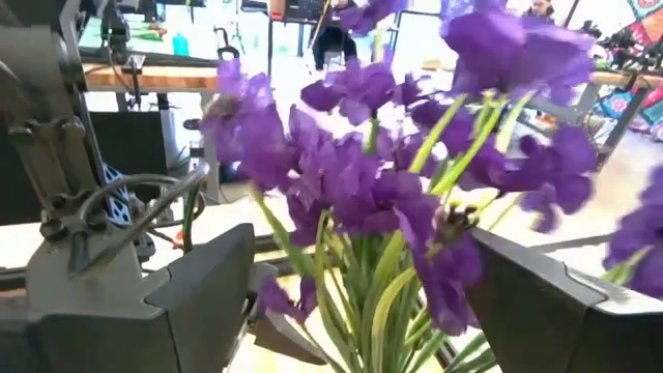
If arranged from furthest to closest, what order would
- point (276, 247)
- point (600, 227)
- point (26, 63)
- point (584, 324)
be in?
1. point (600, 227)
2. point (276, 247)
3. point (26, 63)
4. point (584, 324)

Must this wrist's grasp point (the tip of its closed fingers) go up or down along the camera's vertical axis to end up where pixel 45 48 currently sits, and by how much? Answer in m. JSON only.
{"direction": "up", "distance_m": 0.093}

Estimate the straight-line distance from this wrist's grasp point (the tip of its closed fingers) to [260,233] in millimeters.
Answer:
446

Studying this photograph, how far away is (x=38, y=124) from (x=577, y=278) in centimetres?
26.5

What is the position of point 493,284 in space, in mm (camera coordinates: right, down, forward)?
(42, 26, 85)

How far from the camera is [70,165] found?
222mm

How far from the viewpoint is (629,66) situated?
8.086 feet

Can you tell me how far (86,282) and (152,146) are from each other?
1209 millimetres

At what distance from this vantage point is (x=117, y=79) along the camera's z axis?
117.1 cm

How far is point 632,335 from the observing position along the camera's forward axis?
0.05 m

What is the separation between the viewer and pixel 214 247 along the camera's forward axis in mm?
85

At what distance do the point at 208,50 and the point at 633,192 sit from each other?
3.31 m

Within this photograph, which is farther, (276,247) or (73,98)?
(276,247)

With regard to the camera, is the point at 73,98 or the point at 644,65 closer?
the point at 73,98

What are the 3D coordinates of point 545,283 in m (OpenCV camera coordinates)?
(0.044, 0.021, 0.068)

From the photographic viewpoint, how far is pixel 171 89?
123.7 centimetres

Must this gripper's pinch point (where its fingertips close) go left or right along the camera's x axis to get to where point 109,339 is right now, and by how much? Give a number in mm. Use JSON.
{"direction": "left", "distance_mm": 40}

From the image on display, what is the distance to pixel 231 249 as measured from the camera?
0.08 meters

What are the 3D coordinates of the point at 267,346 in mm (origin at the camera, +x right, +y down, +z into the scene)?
(-60, 158, 321)

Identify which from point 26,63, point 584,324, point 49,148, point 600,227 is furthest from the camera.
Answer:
point 600,227

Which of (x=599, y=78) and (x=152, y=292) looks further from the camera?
(x=599, y=78)

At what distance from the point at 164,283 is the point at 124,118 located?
1.37 metres

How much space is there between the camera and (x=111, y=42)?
4.024 ft

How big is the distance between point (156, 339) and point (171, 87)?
4.443 ft

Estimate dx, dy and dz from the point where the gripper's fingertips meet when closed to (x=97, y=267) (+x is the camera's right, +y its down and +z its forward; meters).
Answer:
(-0.156, 0.035, 0.099)

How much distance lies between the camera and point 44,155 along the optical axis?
20.9 centimetres

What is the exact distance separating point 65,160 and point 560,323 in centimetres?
27.0
